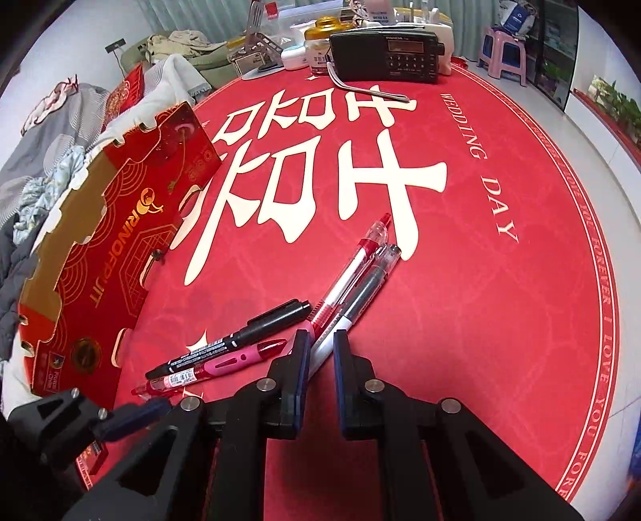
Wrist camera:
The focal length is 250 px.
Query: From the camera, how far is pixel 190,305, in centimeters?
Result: 16.8 centimeters
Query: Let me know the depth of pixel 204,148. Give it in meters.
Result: 0.214 meters
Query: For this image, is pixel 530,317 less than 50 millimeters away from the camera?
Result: no
